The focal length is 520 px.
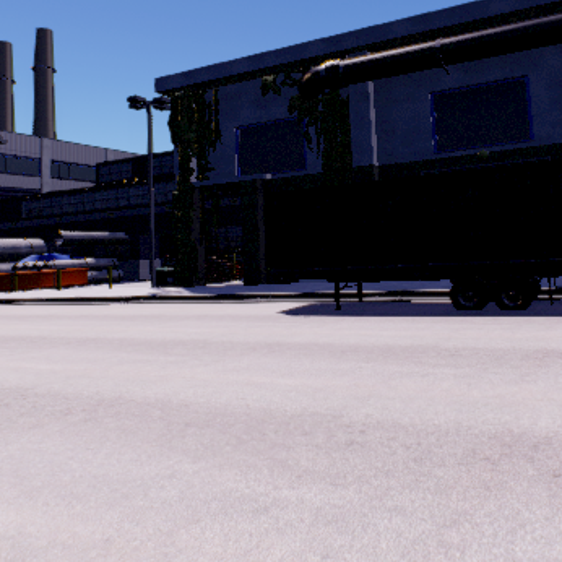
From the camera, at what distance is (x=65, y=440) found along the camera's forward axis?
5.99 m

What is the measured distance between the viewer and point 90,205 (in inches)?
1782

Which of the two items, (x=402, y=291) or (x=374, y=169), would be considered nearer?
(x=402, y=291)

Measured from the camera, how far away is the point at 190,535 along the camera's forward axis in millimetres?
3786

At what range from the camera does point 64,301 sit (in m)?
25.2

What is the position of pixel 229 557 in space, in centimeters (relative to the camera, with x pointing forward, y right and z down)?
(346, -25, 159)

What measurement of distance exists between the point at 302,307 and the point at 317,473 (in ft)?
39.4

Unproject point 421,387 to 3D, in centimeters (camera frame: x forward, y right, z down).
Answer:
(655, 179, 128)

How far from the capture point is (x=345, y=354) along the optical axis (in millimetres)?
8898

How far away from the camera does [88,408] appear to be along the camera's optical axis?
7.16 m

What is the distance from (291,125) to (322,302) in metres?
10.3

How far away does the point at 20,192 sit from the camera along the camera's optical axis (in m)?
56.8

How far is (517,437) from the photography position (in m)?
4.66

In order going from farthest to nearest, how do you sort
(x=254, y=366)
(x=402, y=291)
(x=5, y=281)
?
1. (x=5, y=281)
2. (x=402, y=291)
3. (x=254, y=366)

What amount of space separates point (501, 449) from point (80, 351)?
30.1 ft

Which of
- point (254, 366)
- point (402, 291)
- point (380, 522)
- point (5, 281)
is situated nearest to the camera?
point (380, 522)

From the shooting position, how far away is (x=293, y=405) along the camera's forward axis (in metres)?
6.38

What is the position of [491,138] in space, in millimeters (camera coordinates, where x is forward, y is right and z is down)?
(18972, 8354, -5622)

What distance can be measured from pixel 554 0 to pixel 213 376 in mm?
17429

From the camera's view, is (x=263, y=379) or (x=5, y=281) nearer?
(x=263, y=379)

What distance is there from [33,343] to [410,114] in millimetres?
15533

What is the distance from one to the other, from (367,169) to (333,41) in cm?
576

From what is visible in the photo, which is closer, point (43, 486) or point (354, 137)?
point (43, 486)
